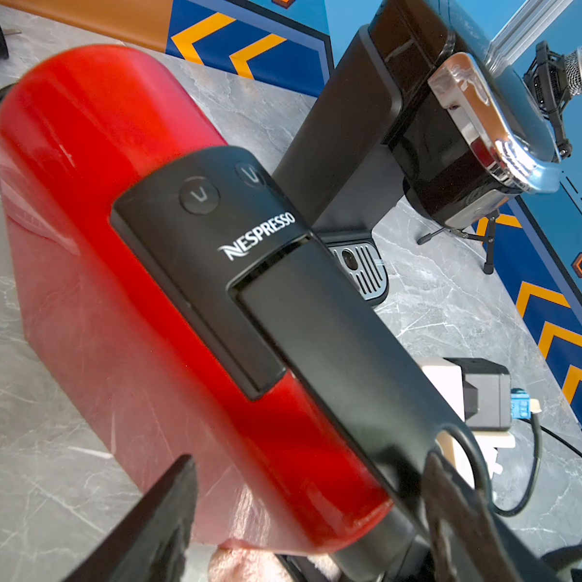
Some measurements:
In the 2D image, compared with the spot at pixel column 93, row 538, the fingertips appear higher.
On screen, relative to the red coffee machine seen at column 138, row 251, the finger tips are lower.
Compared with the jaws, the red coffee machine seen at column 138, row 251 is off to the left.
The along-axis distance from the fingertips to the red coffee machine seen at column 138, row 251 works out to 30 mm.
